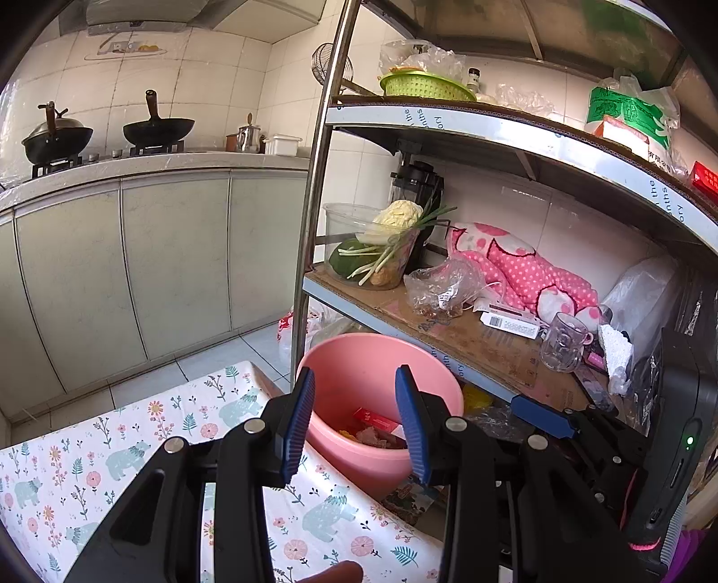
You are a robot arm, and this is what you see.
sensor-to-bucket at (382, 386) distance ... 473 mm
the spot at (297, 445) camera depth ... 83 mm
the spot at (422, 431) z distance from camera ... 79 mm
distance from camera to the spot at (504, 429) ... 560 mm
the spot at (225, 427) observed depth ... 278 mm
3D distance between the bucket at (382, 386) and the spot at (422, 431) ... 408 mm
